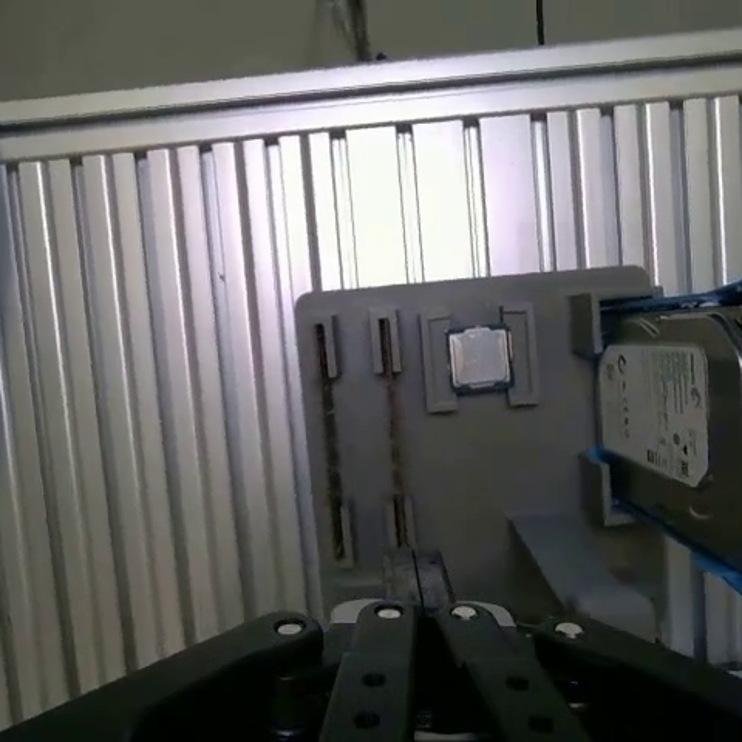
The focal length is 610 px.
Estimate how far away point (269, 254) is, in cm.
36.4
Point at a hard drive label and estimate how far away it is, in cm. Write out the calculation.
Pixel: (651, 385)
Endpoints: (653, 345), (653, 469)
Span in pixels = 469 - 345 = 124 px
Actual span ≈ 5.8 cm
Depth = focal length · actual span / span in pixels = 610 · 5.8 / 124 = 28.5 cm
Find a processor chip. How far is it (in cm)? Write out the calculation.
Pixel: (479, 348)
Endpoints: (478, 326), (482, 389)
Span in pixels = √((482 - 478)² + (389 - 326)²) = 63 px
Actual span ≈ 3.6 cm
Depth = focal length · actual span / span in pixels = 610 · 3.6 / 63 = 34.9 cm
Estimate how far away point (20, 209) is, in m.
0.372
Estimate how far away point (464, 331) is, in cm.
34.3
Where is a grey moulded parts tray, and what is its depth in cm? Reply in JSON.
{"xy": [449, 393], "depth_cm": 35.0}
